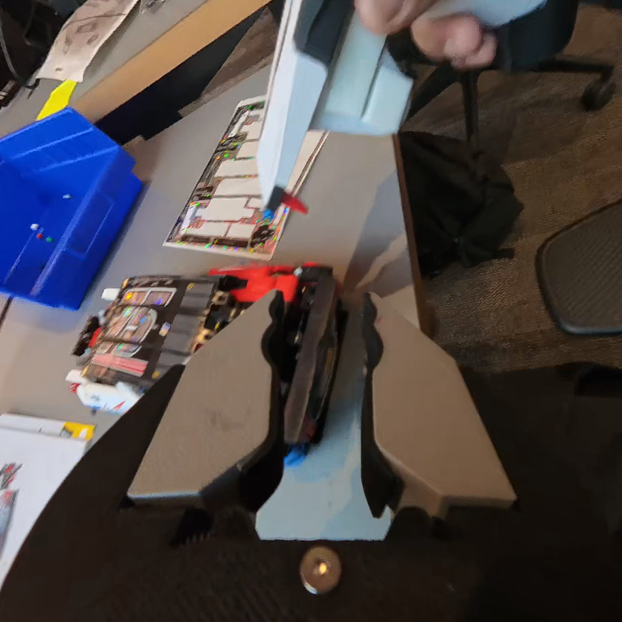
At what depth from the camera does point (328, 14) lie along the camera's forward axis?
12.4 cm

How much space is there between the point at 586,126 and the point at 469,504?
48.61 inches

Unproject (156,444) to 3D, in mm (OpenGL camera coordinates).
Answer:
(-32, -28, -72)

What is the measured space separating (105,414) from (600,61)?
1.266m

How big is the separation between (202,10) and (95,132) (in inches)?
7.03

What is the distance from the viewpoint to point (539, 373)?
0.942 ft

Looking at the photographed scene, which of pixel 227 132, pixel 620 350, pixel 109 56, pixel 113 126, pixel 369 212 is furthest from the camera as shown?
pixel 620 350

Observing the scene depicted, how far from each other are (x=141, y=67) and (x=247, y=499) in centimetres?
53.4

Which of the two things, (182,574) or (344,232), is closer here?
(182,574)

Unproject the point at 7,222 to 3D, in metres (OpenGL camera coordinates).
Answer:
(-0.475, 0.136, -0.574)

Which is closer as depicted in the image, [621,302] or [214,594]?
[214,594]

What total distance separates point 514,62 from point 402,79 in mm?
66

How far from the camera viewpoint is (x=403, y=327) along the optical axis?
10.7 cm

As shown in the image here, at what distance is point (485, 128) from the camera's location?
1081 mm

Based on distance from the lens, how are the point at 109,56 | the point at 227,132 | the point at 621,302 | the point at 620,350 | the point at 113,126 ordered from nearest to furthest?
1. the point at 621,302
2. the point at 227,132
3. the point at 109,56
4. the point at 113,126
5. the point at 620,350

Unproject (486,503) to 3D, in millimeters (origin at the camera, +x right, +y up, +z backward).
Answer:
(32, -35, -59)

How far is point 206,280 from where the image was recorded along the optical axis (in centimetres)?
22.3

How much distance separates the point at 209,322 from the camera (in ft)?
0.699

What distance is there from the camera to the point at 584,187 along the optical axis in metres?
0.858

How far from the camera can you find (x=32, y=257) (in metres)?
0.559

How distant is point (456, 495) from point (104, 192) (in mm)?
481

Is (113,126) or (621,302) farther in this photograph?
(113,126)

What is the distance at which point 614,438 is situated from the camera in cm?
21.0
